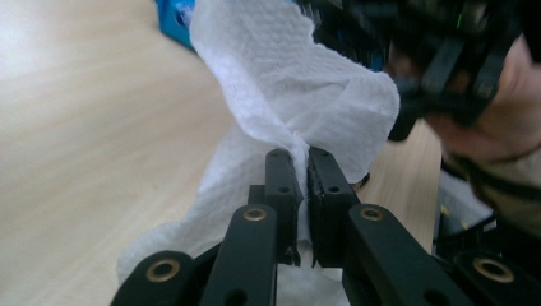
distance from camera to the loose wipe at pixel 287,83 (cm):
13.0
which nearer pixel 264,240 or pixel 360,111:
pixel 264,240
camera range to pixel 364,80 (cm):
10.8
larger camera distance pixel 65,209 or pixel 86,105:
pixel 86,105
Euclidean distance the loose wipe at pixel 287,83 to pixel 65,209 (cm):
16.0
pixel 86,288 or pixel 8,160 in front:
pixel 86,288
